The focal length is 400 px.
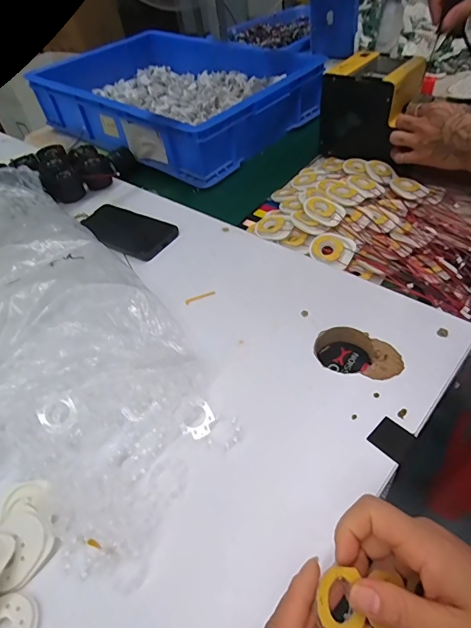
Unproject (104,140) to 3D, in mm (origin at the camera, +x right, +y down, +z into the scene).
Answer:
(-306, -406, 934)

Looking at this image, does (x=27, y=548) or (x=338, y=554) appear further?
(x=27, y=548)

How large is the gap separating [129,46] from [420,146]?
90.8 centimetres

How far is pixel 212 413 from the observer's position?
14.87 inches

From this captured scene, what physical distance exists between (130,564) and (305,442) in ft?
0.554

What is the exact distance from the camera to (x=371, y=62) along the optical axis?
0.725 m

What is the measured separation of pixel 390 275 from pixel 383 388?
0.573 ft

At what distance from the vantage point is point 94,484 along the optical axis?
1.091 feet

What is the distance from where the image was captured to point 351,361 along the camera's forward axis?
444 millimetres

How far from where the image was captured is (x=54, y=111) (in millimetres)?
985

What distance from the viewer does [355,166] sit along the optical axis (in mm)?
692

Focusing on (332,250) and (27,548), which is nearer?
(27,548)

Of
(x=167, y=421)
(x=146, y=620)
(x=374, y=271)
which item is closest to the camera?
(x=146, y=620)

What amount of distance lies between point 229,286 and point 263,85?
0.637m

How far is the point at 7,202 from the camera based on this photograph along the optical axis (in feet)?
1.984

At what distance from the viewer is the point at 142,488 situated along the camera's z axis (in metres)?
0.345

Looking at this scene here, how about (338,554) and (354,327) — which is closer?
(338,554)

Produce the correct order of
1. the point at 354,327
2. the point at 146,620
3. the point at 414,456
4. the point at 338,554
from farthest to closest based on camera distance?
1. the point at 414,456
2. the point at 354,327
3. the point at 146,620
4. the point at 338,554

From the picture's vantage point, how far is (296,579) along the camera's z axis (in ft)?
0.760

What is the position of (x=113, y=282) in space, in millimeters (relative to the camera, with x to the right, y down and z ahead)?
(-132, -34, 436)

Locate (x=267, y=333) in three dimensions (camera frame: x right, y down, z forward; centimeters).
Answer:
(3.6, 2.2, 45.2)

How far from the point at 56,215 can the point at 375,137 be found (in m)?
0.539

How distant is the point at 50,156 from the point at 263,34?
930 mm
